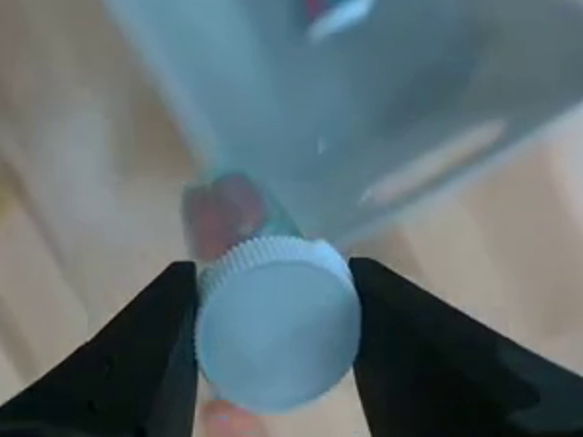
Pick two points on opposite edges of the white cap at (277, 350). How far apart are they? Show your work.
Real size: about 2.6 cm
Edges: (277, 237), (277, 412)
Size in pixels = 412 - 237 = 175 px
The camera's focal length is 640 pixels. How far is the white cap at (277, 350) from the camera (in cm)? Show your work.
Distance from the camera = focal length * real size / size in pixels = 640 * 2.6 / 175 = 9.5 cm
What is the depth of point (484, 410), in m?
0.062
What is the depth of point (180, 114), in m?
0.278
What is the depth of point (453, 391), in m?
0.068
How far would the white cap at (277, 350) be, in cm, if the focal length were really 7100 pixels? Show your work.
Distance from the camera = focal length * real size / size in pixels = 7100 * 2.6 / 175 = 105.5 cm
